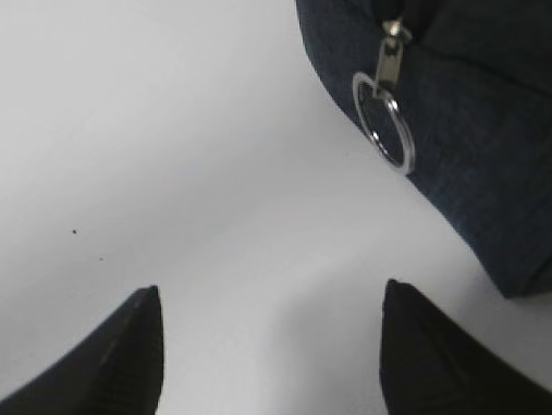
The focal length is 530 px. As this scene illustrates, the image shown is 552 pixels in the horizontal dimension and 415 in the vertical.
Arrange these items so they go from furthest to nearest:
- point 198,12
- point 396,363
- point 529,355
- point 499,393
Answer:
point 198,12, point 529,355, point 396,363, point 499,393

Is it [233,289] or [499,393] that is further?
[233,289]

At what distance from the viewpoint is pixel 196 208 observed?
8.55 inches

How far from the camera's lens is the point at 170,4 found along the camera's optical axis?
264 mm

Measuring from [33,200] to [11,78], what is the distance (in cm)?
7.0

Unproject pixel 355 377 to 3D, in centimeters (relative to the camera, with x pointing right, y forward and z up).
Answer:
(2.7, 18.0, -5.7)

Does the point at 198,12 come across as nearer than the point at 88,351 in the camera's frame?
No

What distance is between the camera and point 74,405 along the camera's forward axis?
7.4 cm

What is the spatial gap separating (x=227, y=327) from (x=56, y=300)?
72 mm

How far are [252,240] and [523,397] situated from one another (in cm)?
13.9

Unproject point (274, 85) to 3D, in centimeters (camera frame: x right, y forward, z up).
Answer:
(0.0, 23.5, 5.4)

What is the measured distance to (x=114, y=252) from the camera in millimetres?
216

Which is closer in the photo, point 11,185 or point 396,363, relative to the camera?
point 396,363

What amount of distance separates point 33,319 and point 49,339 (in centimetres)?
1.2

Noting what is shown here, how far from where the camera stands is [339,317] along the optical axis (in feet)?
0.618

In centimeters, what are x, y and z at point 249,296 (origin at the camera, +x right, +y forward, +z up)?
(-1.0, 19.8, -3.3)

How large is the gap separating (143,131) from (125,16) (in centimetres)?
6.9

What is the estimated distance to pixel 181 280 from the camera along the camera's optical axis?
0.676ft

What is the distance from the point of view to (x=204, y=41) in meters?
0.251

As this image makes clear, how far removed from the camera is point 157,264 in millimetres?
211

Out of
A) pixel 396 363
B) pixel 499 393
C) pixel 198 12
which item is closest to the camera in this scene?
pixel 499 393

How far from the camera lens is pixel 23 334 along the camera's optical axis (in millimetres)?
209

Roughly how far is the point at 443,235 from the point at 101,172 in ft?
0.471
